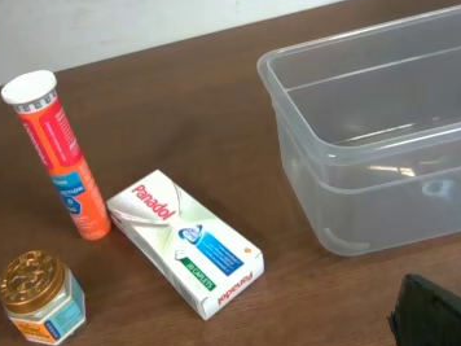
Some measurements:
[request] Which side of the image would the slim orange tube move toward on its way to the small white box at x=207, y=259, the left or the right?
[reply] right
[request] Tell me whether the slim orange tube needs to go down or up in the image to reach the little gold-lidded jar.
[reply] down
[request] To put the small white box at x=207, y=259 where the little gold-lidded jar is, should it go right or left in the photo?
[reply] left
